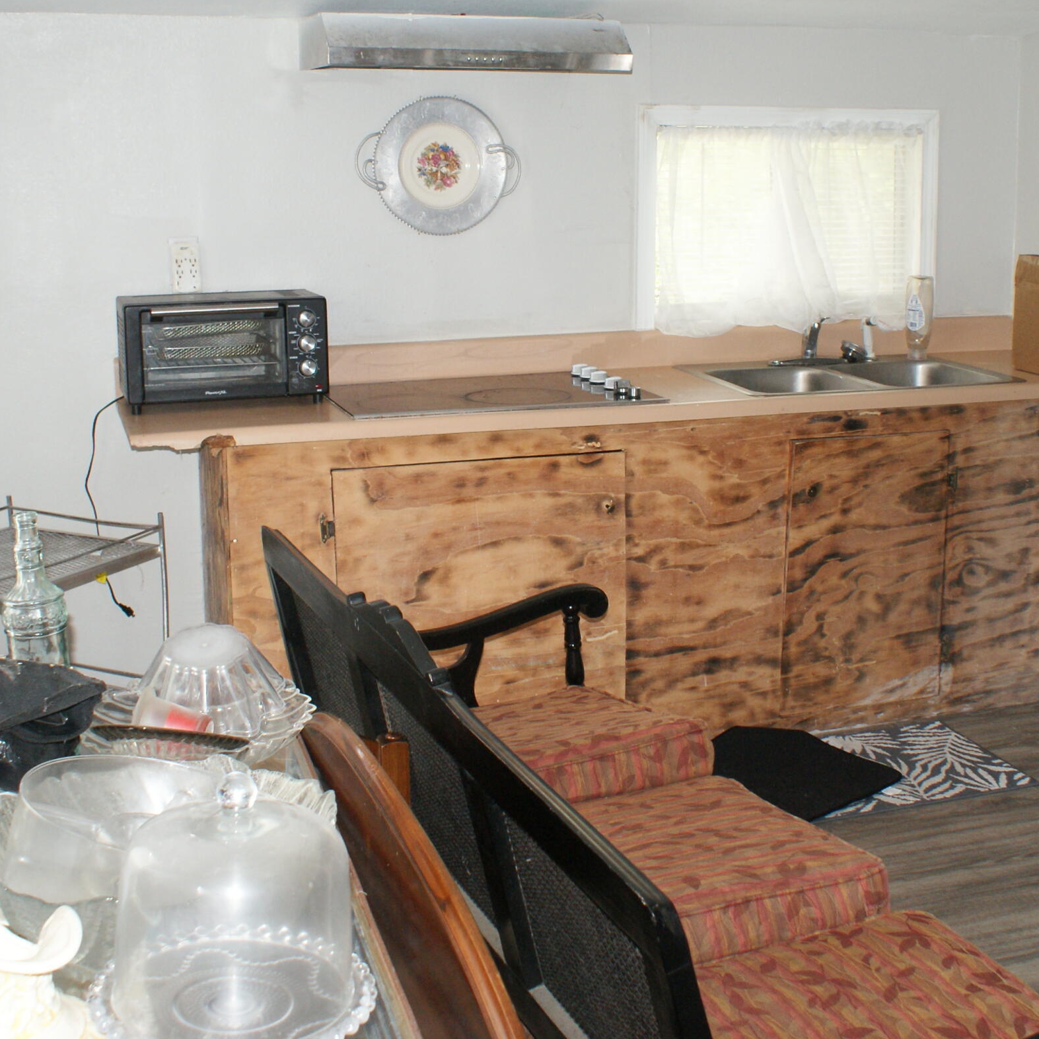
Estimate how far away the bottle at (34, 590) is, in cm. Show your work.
Opposite edges: (30, 510), (36, 661)
Physical span ≈ 20.4 cm
Span in the image = √((36 - 30)² + (661 - 510)²) = 151 px
Focal length ≈ 1490 px
Depth = focal length · physical span / span in the image = 1490 · 20.4 / 151 = 201.3 cm
